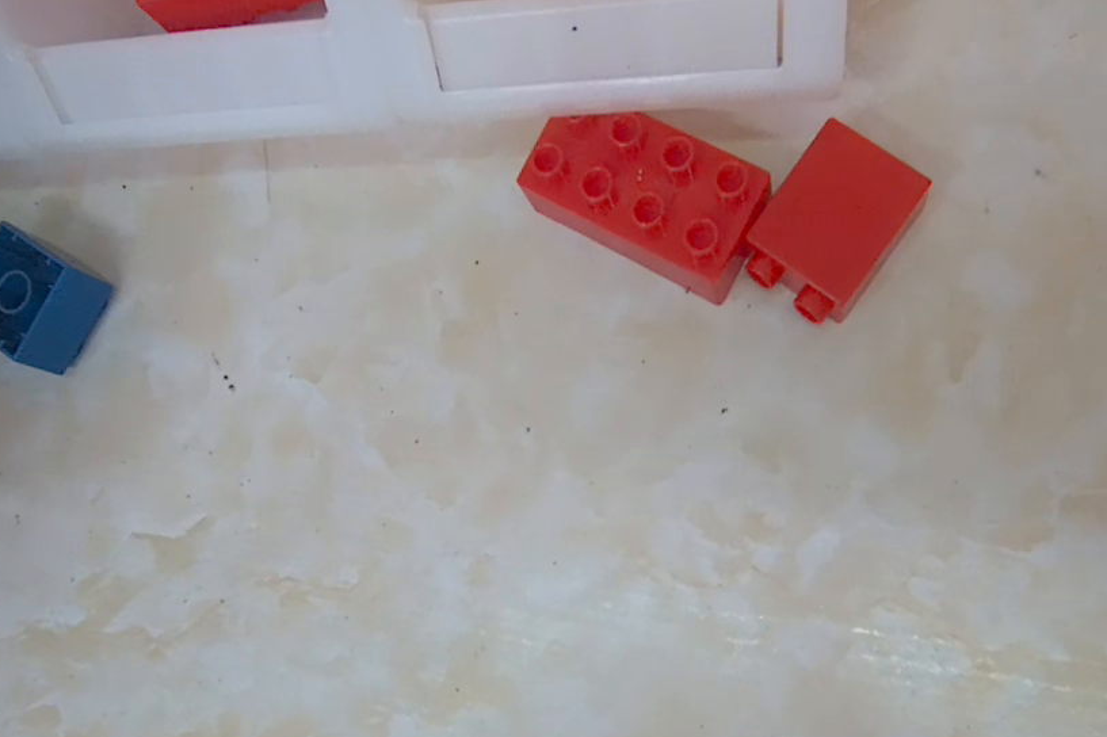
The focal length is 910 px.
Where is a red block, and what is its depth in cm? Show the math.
Position in the image: (618, 179)
Edges: (537, 139), (745, 239)
Size in the image = √((745 − 537)² + (239 − 139)²) = 231 px
True size ≈ 6.2 cm
Distance = focal length × true size ÷ size in the image = 910 × 6.2 ÷ 231 = 24.4 cm
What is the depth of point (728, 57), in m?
0.230
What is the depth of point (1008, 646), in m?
0.227
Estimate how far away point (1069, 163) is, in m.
0.242
